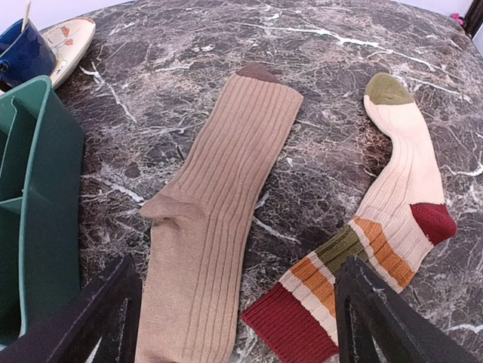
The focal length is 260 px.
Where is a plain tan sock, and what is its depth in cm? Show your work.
Position in the image: (201, 213)
Edge pixels: (150, 199), (249, 227)
Apparent span = √((249 − 150)² + (227 − 199)²) = 103 px
Actual span ≈ 8.6 cm
Distance from the camera = focal length × actual span / apparent span = 260 × 8.6 / 103 = 21.7 cm
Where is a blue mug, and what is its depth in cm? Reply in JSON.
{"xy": [27, 57], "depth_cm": 24.1}
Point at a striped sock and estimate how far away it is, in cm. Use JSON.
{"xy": [401, 219], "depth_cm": 18.1}
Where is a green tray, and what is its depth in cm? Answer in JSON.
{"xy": [41, 135], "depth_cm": 16.7}
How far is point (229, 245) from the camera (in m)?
0.200
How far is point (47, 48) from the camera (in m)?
0.273
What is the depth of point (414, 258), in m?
0.170
